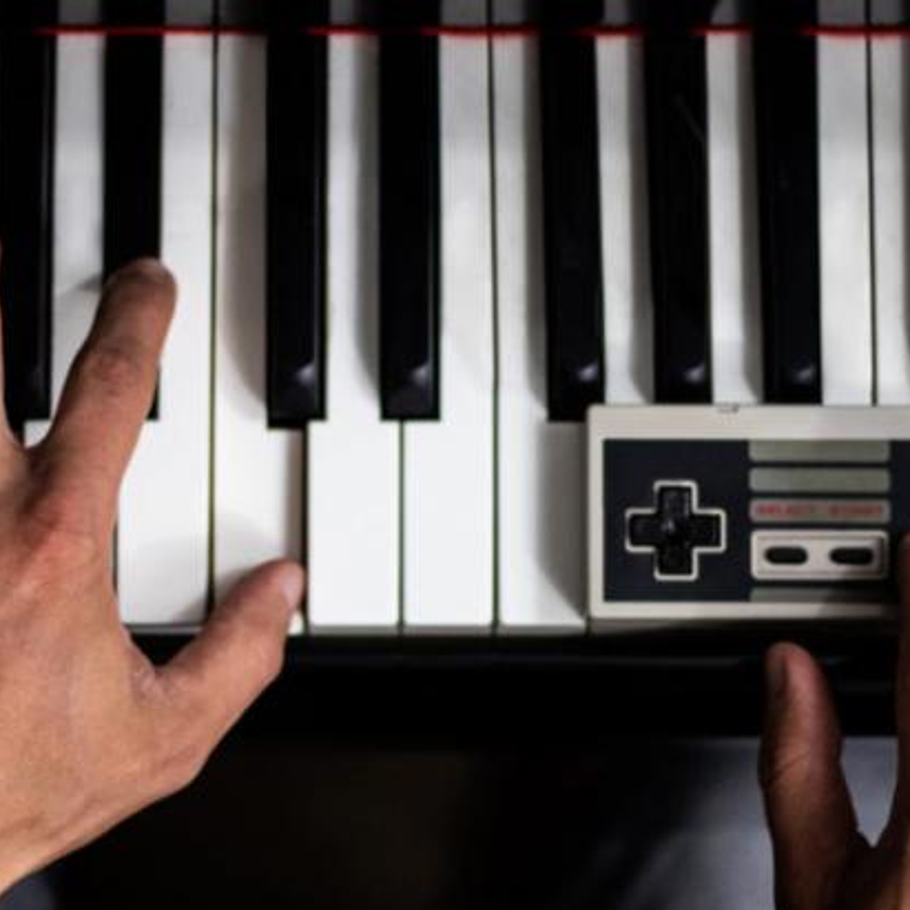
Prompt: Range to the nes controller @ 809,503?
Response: 595 mm

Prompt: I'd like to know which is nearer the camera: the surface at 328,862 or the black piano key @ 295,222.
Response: The black piano key @ 295,222

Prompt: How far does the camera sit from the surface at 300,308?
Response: 594 mm

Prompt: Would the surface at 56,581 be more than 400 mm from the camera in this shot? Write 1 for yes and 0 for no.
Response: 1

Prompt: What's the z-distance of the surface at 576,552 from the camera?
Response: 597 mm

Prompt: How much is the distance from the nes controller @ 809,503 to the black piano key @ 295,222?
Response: 142 mm

